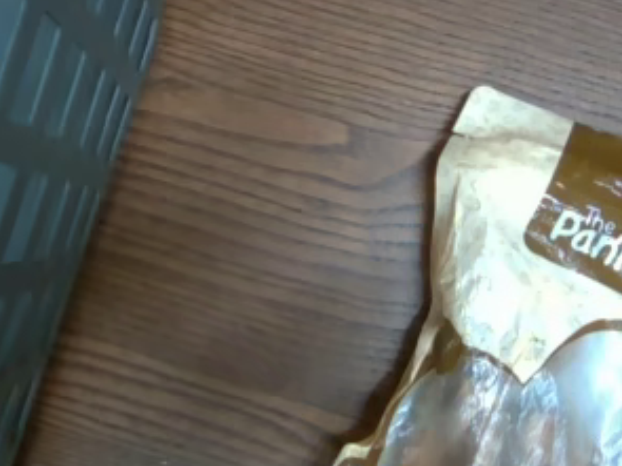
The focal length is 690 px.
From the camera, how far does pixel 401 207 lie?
0.30 metres

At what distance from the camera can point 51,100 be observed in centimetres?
19.7

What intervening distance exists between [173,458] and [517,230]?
0.18 meters

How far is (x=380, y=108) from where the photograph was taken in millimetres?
303

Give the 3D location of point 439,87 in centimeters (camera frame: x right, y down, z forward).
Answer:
(5.7, -6.4, 30.3)

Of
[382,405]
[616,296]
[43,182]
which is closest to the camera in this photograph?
[43,182]

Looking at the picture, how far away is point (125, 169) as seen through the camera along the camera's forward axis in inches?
12.05

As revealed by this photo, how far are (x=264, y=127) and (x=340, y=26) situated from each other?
5.6 centimetres

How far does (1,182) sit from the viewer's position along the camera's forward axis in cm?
18.0

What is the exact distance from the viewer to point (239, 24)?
307 millimetres

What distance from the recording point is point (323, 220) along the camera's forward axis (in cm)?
30.2

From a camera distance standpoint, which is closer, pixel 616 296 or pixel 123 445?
pixel 616 296

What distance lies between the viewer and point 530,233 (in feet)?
0.87

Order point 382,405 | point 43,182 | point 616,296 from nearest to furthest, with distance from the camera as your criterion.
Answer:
1. point 43,182
2. point 616,296
3. point 382,405

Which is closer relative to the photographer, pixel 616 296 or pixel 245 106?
pixel 616 296

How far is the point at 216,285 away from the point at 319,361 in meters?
0.06

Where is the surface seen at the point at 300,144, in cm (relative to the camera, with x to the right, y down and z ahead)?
(-0.5, -3.9, 30.4)

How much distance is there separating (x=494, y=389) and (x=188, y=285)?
0.445ft

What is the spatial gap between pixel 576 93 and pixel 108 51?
7.77 inches

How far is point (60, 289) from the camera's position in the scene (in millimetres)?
278

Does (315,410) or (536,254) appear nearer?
(536,254)

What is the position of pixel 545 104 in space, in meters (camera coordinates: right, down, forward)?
(0.102, -0.056, 0.301)

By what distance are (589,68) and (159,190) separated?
19.7cm
